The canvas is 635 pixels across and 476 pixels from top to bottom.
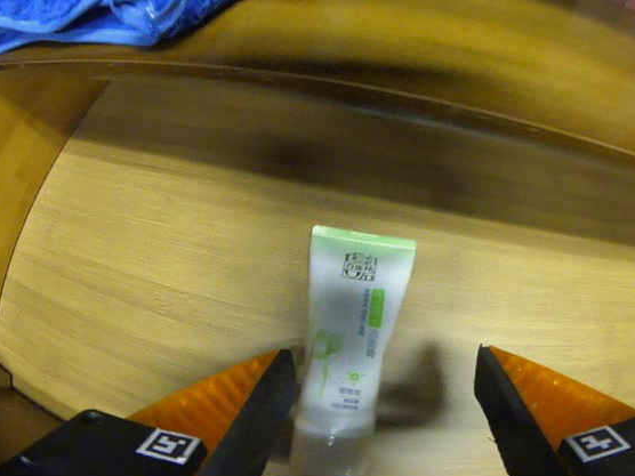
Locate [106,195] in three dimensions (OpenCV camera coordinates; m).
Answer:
(-0.146, -0.028, 0.225)

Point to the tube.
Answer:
(348, 353)

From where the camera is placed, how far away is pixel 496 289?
0.195 m

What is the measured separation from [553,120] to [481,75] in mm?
31

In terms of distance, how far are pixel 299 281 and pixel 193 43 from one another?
142mm

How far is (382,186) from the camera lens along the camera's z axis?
0.719 ft

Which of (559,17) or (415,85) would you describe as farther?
(559,17)

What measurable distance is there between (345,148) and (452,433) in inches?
8.07

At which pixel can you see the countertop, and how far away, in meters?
[472, 43], 0.115 meters

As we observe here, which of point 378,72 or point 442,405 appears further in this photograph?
point 442,405

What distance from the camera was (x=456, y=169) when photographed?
0.221m

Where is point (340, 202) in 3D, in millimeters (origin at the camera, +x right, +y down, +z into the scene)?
(13, -24, 217)

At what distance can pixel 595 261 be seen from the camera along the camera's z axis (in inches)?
7.60

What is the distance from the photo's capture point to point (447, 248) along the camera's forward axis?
0.673ft

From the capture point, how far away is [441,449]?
0.542ft

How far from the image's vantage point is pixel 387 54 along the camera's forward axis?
11.2 cm

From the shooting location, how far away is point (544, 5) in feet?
0.434

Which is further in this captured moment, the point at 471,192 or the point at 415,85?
the point at 471,192

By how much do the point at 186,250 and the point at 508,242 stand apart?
0.191m
